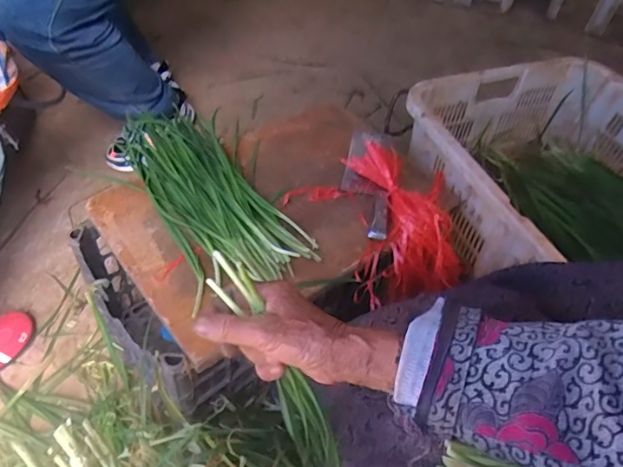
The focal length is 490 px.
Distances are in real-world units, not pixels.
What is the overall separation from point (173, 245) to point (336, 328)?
16.20 inches

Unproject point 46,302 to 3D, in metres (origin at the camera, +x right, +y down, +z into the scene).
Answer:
(-0.543, 0.141, 1.002)

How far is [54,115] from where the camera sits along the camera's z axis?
56.02 inches

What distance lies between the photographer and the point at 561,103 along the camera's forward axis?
3.712 feet

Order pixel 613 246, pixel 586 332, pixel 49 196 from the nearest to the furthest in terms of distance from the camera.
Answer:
pixel 586 332 → pixel 613 246 → pixel 49 196

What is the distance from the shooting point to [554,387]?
334mm

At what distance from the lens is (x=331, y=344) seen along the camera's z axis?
0.379 m

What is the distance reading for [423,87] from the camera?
3.121 ft

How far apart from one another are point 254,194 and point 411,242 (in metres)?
0.262

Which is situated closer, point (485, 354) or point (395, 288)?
point (485, 354)

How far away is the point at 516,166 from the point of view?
1.023m

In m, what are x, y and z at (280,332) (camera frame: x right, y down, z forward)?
(-0.024, 0.078, 0.385)

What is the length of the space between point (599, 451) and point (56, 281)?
1019 millimetres

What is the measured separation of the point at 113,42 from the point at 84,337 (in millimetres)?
591

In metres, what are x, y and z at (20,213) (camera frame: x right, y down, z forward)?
(-0.694, -0.047, 1.166)

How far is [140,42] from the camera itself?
56.07 inches

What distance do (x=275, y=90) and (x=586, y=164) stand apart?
942 millimetres

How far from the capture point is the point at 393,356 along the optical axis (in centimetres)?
37.7

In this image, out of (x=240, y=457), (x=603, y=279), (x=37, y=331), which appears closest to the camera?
(x=603, y=279)

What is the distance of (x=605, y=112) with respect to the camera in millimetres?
1060

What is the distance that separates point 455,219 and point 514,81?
0.370 metres

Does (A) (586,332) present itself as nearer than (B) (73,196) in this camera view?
Yes

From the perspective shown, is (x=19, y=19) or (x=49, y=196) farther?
(x=49, y=196)
